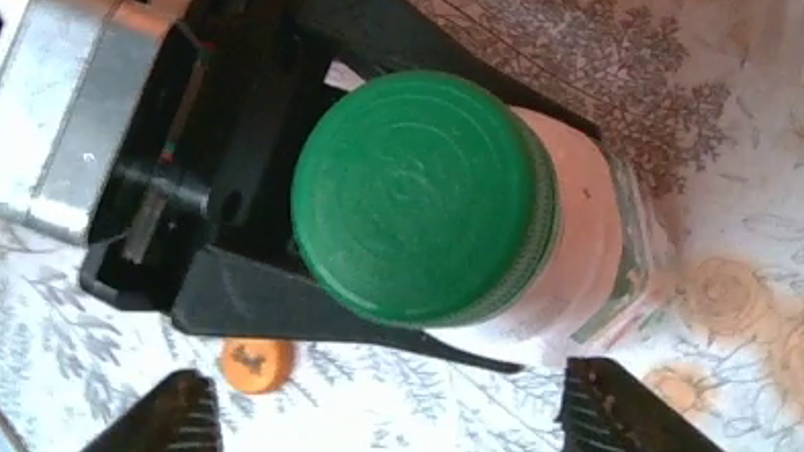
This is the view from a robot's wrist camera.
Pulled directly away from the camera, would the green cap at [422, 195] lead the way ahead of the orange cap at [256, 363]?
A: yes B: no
B
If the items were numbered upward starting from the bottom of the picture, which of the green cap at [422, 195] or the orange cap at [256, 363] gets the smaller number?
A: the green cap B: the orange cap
B
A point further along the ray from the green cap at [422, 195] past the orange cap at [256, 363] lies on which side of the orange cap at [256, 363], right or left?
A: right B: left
B
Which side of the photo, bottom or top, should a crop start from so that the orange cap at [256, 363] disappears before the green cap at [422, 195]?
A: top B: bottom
B
